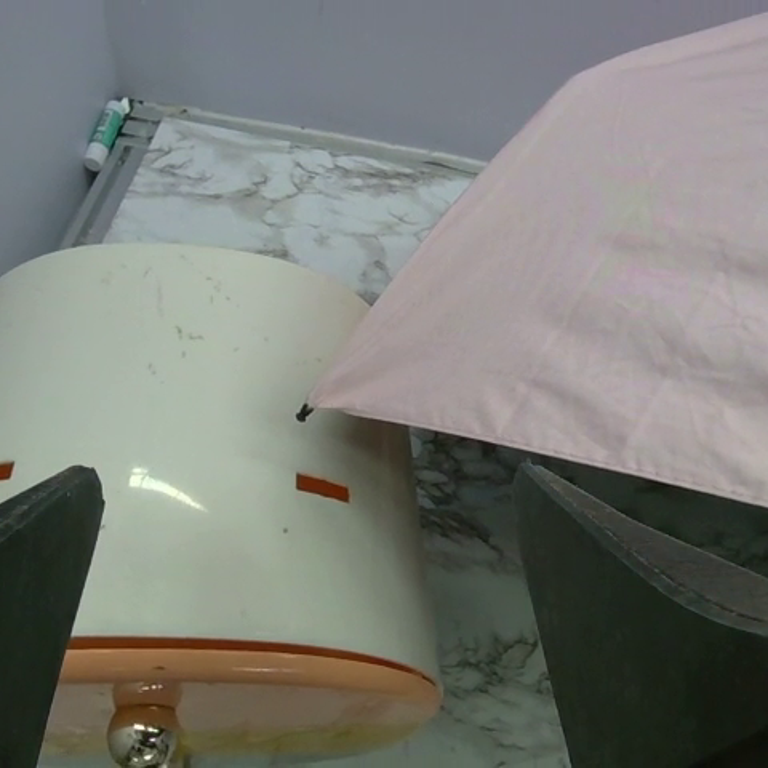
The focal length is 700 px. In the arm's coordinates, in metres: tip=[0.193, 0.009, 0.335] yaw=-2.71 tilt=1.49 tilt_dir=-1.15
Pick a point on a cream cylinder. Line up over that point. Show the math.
Cream cylinder: pixel (167, 464)
Where the gripper would land: (282, 603)
Gap right in the picture ≈ -0.040 m
Gap up in the picture ≈ 0.043 m
Picture right, in the arm's axes = (cos(yaw), sin(yaw)) = (cos(-2.71), sin(-2.71)) = (-0.908, -0.418)
Picture up, in the arm's axes = (-sin(yaw), cos(yaw)) = (0.418, -0.908)
Move = gap right · picture right + gap up · picture up = -0.040 · (-0.908, -0.418) + 0.043 · (0.418, -0.908) = (0.054, -0.022) m
Goal = tip + move = (0.193, 0.009) + (0.054, -0.022) = (0.247, -0.013) m
Distance to move = √(0.054² + (-0.022)²) = 0.058 m
Lined up already (within 0.02 m)? 0.058 ≥ 0.02, so no
